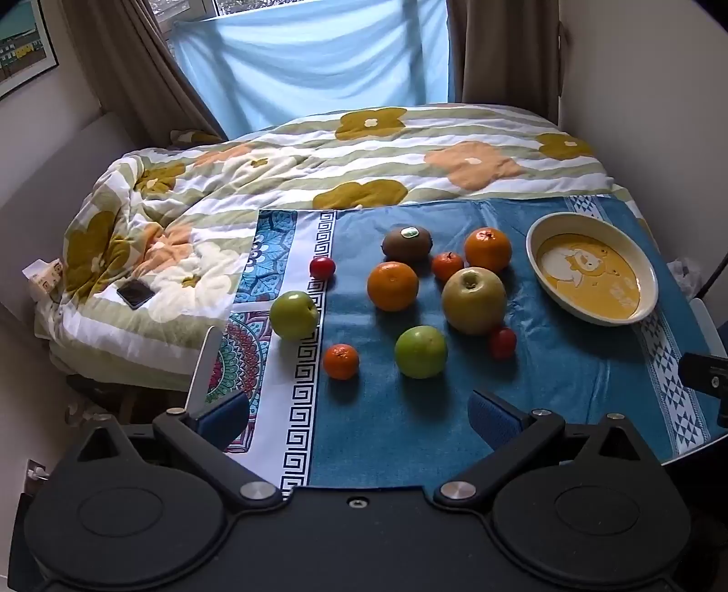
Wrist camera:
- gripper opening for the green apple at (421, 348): 0.05 m
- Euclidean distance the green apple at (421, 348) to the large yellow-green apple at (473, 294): 0.08 m
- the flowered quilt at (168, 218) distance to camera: 0.98 m
